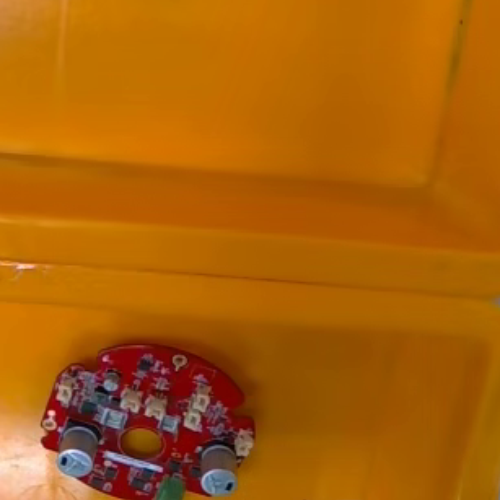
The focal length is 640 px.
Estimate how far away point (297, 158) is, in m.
0.26
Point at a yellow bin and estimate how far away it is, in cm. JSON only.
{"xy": [297, 64], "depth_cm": 24.8}
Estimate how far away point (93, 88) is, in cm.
25.0
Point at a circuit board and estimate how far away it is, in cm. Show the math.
Position in the image: (176, 407)
Opposite edges: (53, 392), (246, 456)
Apparent size = √((246 - 53)² + (456 - 392)²) = 203 px
True size ≈ 9.0 cm
Distance from the camera = focal length · true size / apparent size = 640 · 9.0 / 203 = 28.4 cm
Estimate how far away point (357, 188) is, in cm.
25.9
